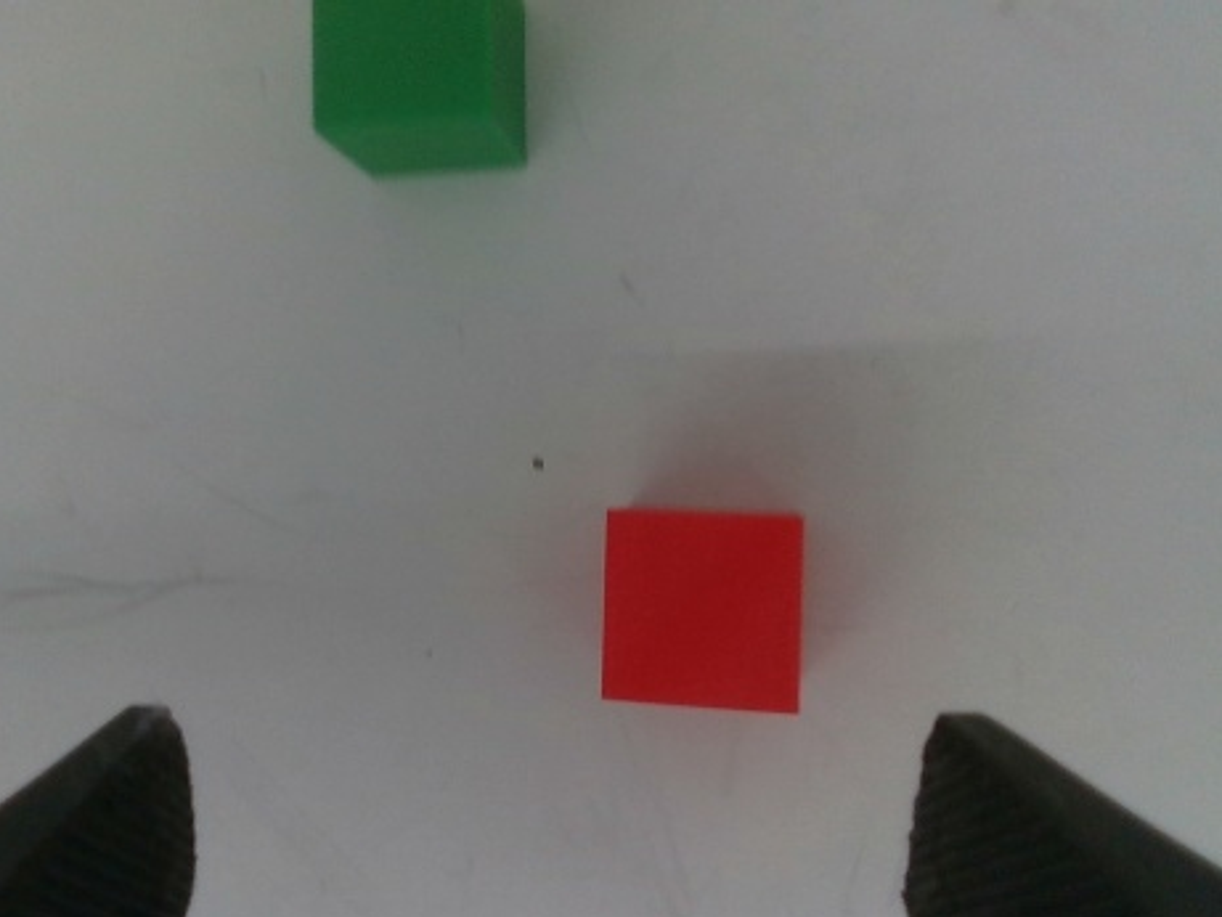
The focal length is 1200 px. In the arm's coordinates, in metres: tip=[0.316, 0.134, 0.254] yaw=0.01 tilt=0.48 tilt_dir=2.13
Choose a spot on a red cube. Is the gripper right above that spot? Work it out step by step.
Red cube: at (706, 608)
Where the gripper would land: (710, 643)
Error right in the image ≈ -0.001 m
Error up in the image ≈ 0.008 m
Image right, in the arm's axes = (cos(yaw), sin(yaw)) = (cos(0.01), sin(0.01)) = (1.000, 0.010)
Image up, in the arm's axes = (-sin(yaw), cos(yaw)) = (-0.010, 1.000)
Move = error right * image right + error up * image up = -0.001 * (1.000, 0.010) + 0.008 * (-0.010, 1.000) = (-0.001, 0.008) m
Goal = tip + move = (0.316, 0.134) + (-0.001, 0.008) = (0.315, 0.142) m
Length of the move = sqrt((-0.001)^2 + 0.008^2) = 0.008 m
Lined up (within 0.02 m)? 0.008 < 0.02, so yes
